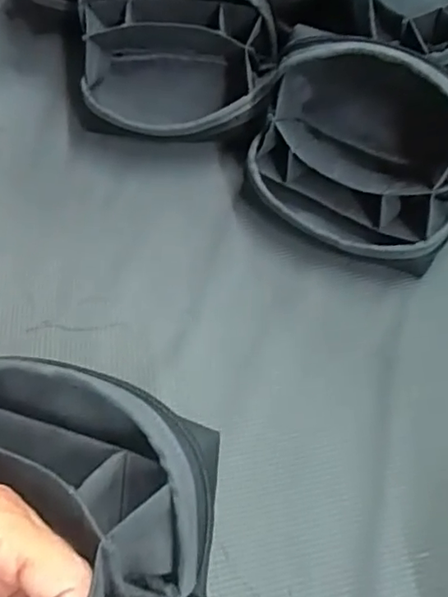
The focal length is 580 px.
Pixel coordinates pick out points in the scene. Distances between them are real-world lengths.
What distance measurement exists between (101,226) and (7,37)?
318mm

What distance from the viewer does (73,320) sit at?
1.432ft

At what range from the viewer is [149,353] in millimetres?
415

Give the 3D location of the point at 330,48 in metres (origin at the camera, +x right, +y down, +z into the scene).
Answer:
(0.072, -0.169, 0.375)

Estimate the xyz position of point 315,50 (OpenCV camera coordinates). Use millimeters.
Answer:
(63, -171, 382)

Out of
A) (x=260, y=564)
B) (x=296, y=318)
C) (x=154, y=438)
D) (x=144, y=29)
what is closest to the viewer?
(x=154, y=438)

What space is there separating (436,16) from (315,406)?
0.30 m

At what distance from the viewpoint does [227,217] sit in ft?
1.54

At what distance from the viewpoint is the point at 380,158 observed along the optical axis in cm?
43.0

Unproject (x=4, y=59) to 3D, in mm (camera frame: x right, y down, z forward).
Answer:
(-239, -261, 632)

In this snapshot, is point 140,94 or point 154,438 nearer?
point 154,438

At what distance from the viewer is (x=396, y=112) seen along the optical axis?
1.429 ft

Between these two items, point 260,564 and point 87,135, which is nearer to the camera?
point 260,564

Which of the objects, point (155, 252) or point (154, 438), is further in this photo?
point (155, 252)

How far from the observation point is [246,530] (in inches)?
13.95

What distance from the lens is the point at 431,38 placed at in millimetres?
425

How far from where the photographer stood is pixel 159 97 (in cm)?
52.7

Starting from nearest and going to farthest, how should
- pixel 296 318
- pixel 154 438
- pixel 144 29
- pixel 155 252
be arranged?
pixel 154 438 → pixel 296 318 → pixel 155 252 → pixel 144 29

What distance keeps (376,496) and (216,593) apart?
105mm

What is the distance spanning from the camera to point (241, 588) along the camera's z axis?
34.2 cm

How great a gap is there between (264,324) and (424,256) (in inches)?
4.84

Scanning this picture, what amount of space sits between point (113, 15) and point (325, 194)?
0.26 metres

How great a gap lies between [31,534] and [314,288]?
25.8 cm
